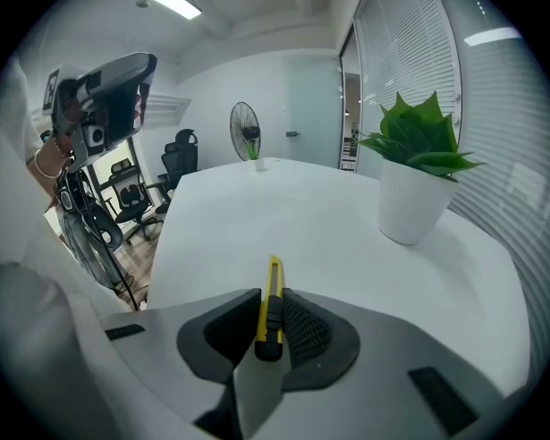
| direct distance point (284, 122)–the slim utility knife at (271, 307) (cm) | 256.5 |
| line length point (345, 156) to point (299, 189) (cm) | 260.1 |
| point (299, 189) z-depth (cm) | 33.8 |
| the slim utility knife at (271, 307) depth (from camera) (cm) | 9.4 |
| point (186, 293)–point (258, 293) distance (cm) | 8.3 |
